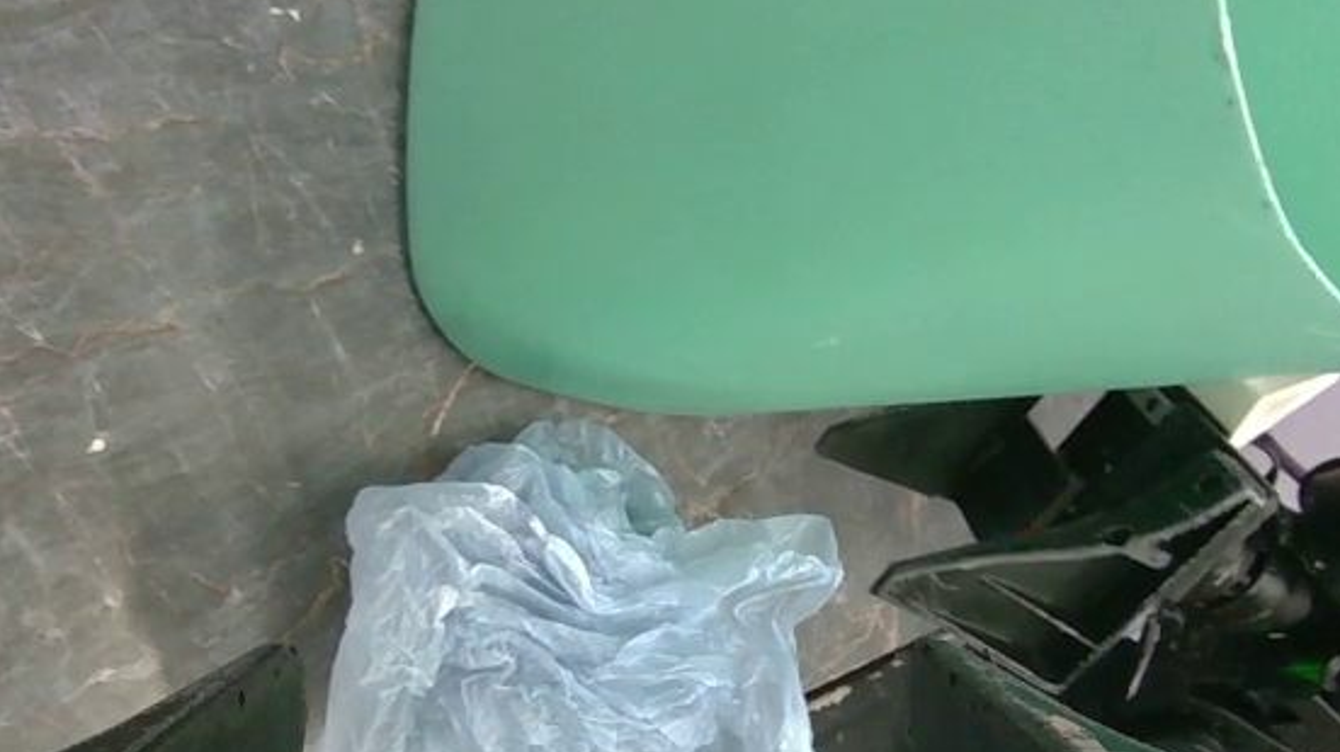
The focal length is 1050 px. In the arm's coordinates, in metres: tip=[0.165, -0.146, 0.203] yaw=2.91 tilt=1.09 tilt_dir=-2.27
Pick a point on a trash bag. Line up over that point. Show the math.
Trash bag: pixel (564, 663)
Going straight down, the gripper lands at: (154, 619)
Gap right in the image ≈ 0.076 m
Gap up in the image ≈ -0.012 m
Image right, in the arm's axes = (cos(yaw), sin(yaw)) = (cos(2.91), sin(2.91)) = (-0.973, 0.230)
Image up, in the arm's axes = (-sin(yaw), cos(yaw)) = (-0.230, -0.973)
Move = gap right × image right + gap up × image up = 0.076 × (-0.973, 0.230) + (-0.012) × (-0.230, -0.973) = (-0.071, 0.029) m
New position = tip + move = (0.165, -0.146) + (-0.071, 0.029) = (0.094, -0.117) m
Distance to move = √((-0.071)² + 0.029²) = 0.077 m
Lined up to begin with (within 0.02 m)? 0.077 ≥ 0.02, so no
